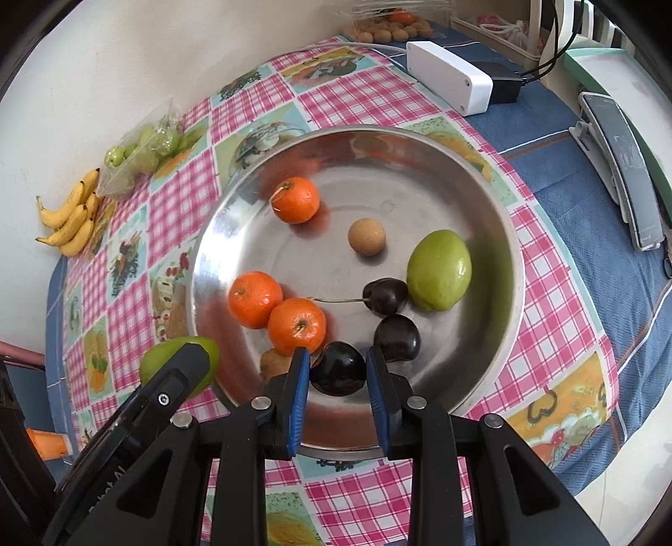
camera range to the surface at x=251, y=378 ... 7 in
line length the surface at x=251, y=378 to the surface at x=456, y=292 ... 6 in
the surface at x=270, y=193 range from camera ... 8 in
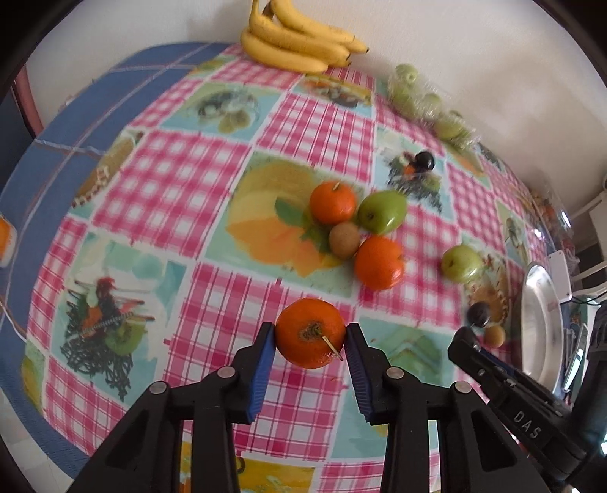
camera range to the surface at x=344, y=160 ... 9 in
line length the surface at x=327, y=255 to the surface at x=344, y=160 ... 5 in
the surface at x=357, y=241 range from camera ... 7 in
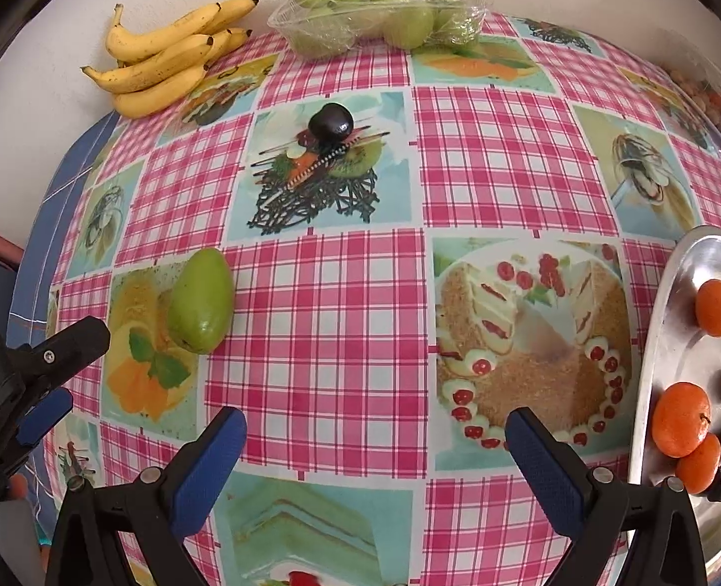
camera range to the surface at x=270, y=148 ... 8 in
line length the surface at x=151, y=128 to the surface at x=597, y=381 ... 18 in
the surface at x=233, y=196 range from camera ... 8 in
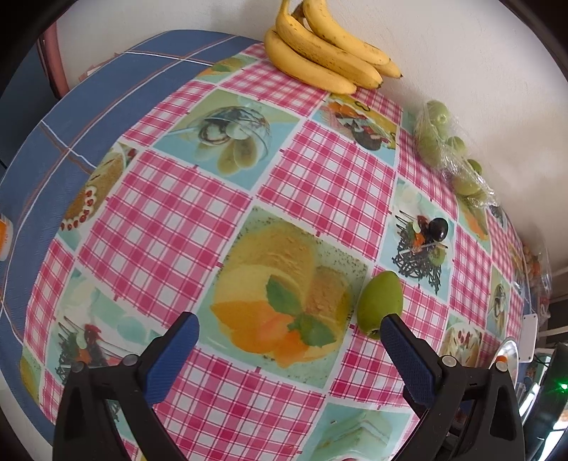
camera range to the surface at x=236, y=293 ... 6 in
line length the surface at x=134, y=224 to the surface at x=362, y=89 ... 15 in
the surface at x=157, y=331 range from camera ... 5 in
